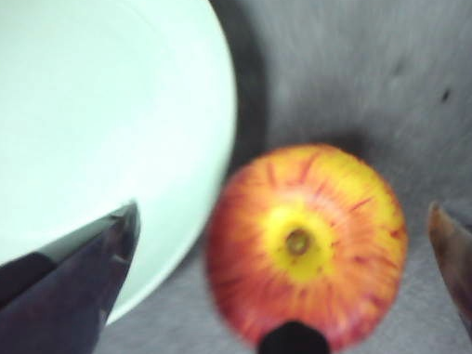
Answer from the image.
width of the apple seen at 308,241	63 mm
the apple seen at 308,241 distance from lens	129 mm
